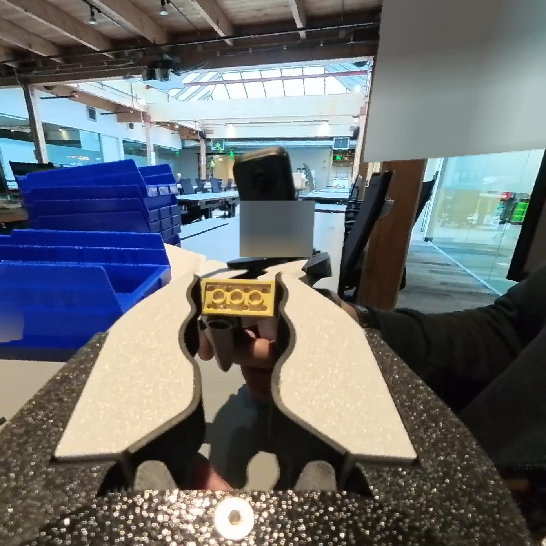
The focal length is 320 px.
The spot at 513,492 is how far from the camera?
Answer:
approximately 195 millimeters
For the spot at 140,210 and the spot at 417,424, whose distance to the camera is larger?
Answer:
the spot at 140,210
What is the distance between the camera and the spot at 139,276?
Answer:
approximately 495 millimeters
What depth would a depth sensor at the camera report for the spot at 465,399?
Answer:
approximately 298 millimeters
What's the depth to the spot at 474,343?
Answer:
approximately 307 millimeters
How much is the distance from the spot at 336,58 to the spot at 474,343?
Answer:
approximately 6186 millimeters
